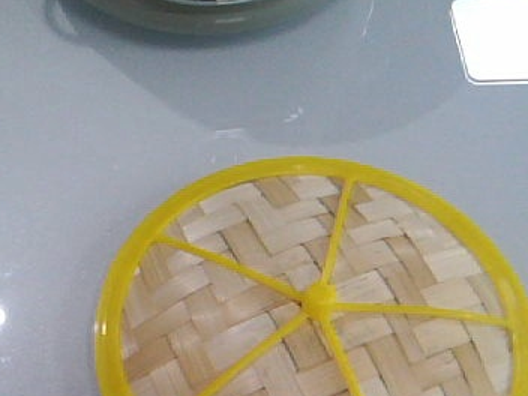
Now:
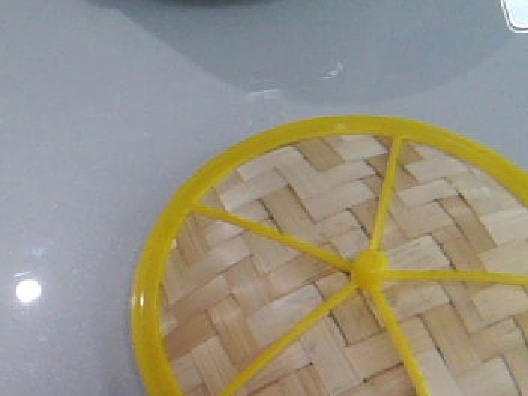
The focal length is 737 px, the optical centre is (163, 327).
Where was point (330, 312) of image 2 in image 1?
[282, 340]
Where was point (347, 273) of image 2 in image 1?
[299, 304]
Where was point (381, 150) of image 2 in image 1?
[334, 190]
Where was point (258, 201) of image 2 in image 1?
[218, 233]
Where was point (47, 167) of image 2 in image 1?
[17, 194]
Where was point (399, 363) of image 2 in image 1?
[345, 390]
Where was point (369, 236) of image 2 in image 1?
[320, 269]
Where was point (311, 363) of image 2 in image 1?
[263, 388]
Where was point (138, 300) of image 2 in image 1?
[101, 324]
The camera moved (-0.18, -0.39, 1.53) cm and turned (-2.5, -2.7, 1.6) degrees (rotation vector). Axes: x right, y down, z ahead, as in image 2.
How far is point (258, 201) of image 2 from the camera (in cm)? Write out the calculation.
Match in image 1: (218, 233)
Lens distortion: small
With the camera's turn undone = (218, 233) rotated by (2.5, 2.7, -1.6) degrees = (250, 198)
Disparity in x = 250 - 258 = -8 px, too small to triangulate
Estimated depth ≈ 37.3 cm
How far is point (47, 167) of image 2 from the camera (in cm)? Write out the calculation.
Match in image 1: (17, 194)
Lens distortion: small
With the camera's turn undone = (17, 194) rotated by (2.5, 2.7, -1.6) degrees = (48, 165)
Disparity in y = 165 - 167 = -2 px, too small to triangulate
Estimated depth ≈ 43.0 cm
